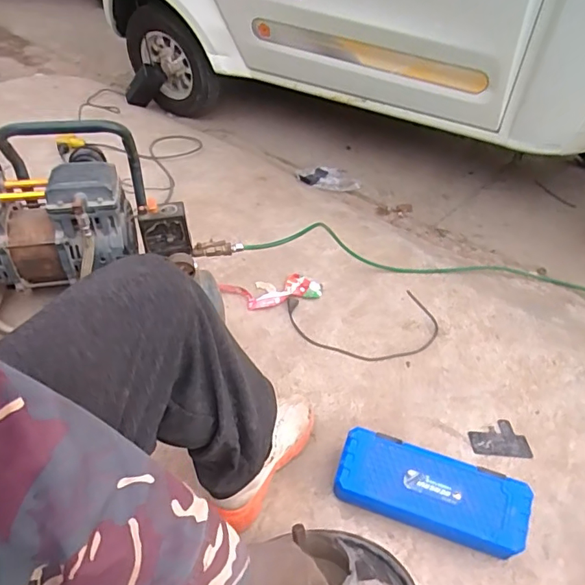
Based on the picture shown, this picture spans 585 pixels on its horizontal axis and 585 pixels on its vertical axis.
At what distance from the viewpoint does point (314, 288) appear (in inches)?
48.13

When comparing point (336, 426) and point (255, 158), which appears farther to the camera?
point (255, 158)

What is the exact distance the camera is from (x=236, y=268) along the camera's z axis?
1264 millimetres

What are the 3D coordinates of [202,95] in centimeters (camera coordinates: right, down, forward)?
(-35.3, -77.7, 189.0)

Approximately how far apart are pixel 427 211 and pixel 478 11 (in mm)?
597

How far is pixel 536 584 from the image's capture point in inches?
29.61

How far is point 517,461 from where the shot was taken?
920mm

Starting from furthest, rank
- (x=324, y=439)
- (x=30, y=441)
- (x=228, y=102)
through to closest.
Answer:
(x=228, y=102) → (x=324, y=439) → (x=30, y=441)

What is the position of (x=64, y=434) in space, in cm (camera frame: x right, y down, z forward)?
(-16.8, 10.4, 35.3)

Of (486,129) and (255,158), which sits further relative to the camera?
(255,158)

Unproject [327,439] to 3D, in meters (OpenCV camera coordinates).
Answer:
(0.068, 0.283, 0.925)

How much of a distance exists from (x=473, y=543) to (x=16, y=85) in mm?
2301

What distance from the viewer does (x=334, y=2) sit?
1336 millimetres

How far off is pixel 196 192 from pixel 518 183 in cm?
110.1

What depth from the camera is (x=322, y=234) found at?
4.454 feet

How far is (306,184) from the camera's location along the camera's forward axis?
5.486ft

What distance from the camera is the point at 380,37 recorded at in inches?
52.97

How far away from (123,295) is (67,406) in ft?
0.365

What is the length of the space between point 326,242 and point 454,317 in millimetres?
402

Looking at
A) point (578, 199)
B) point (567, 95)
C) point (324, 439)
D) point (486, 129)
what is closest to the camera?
point (324, 439)

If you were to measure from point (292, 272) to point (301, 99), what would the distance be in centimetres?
76.1

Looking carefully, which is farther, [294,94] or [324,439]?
[294,94]

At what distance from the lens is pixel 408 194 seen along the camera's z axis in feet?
5.438
